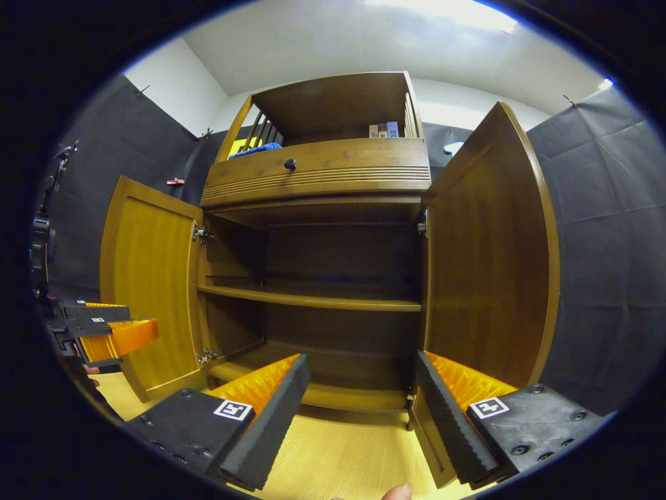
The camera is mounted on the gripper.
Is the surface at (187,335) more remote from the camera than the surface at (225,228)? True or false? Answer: False.
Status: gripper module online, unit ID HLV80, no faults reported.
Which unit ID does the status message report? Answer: The unit ID reported is HLV80.
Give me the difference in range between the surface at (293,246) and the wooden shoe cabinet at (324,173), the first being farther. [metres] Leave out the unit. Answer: 0.38
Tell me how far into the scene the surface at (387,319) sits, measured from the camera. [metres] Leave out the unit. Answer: 0.71
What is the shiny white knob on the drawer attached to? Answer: The knob is dark, not white; it's on the drawer's front.
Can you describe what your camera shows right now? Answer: I see a brown wooden cabinet with both doors open, showing an empty interior split by a shelf. Above is a drawer with a dark round knob, and an open top section holding a few small items. Black sheeting covers much of the walls behind it, and gripper fingers with orange inner parts reach in from the bottom.
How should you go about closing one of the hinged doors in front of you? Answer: Push gently near its free edge, away from the hinges, and swing it slowly until it meets the frame.
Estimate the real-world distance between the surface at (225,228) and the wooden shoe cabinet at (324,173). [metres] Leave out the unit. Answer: 0.38
